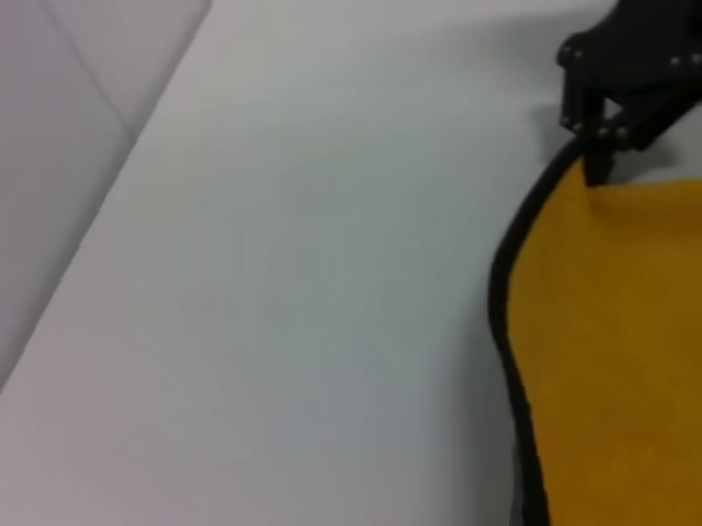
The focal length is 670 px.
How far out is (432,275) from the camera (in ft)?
1.183

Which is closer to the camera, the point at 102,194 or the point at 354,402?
the point at 354,402

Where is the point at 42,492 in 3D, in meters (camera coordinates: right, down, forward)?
(-0.161, 0.121, 0.360)

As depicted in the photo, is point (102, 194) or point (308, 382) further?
point (102, 194)

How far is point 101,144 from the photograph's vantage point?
487 mm

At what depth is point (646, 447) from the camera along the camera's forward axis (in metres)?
0.293

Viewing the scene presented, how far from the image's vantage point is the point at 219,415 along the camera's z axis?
1.163 ft

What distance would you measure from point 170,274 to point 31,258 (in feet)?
0.302

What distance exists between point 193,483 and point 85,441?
0.256ft

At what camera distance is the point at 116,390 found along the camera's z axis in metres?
0.387

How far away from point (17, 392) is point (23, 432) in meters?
0.031

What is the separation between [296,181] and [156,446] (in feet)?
0.610

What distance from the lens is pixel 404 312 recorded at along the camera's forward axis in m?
0.353

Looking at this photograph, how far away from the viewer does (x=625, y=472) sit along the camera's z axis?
0.950ft

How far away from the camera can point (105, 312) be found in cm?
42.5

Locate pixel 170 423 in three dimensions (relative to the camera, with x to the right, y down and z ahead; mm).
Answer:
(-93, 85, 362)

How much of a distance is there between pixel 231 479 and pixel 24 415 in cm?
14.9

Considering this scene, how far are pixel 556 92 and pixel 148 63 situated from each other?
314 mm

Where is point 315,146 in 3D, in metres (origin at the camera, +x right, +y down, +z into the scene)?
(-0.019, -0.081, 0.453)

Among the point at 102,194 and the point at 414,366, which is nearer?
the point at 414,366

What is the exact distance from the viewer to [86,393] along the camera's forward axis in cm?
39.2
